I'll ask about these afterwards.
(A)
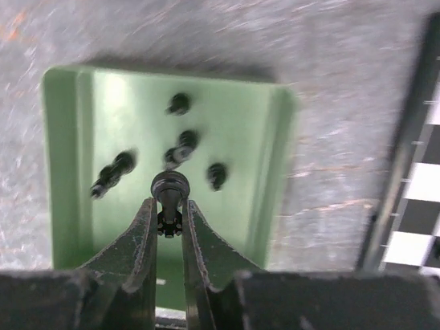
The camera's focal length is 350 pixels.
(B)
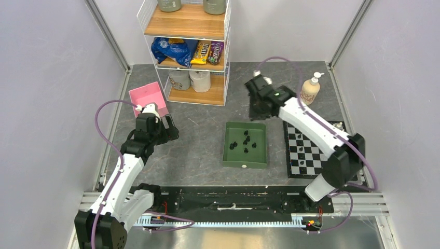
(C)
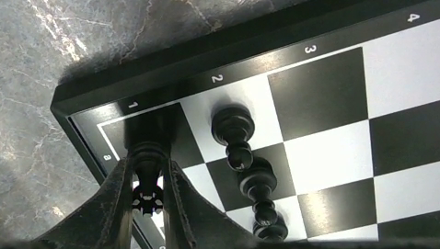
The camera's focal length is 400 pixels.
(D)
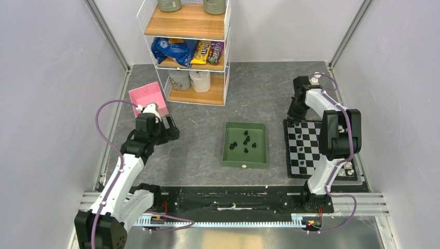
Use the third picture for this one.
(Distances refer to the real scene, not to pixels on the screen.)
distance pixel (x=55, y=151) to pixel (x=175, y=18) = 8.3 cm.
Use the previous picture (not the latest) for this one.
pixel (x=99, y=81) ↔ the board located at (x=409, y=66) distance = 10.7 cm.
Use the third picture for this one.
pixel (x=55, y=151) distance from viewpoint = 17.1 cm.
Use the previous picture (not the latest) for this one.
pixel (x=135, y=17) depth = 13.9 cm.
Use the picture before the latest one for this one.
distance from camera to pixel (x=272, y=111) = 15.0 cm.
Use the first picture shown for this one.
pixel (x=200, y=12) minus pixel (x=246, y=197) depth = -5.4 cm.
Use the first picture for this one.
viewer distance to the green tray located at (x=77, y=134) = 30.3 cm.
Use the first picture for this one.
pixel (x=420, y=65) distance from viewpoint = 27.9 cm.
